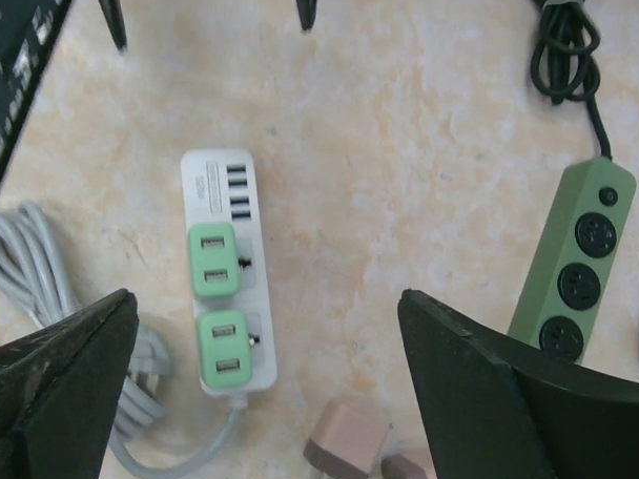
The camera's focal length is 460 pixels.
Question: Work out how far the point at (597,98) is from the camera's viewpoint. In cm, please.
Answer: ~43 cm

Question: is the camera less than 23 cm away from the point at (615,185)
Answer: no

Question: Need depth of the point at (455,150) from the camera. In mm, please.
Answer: ~383 mm

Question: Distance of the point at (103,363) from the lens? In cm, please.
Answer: ~12 cm

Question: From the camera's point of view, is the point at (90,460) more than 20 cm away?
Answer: no

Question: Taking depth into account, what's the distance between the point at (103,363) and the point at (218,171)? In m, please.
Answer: ~0.20 m

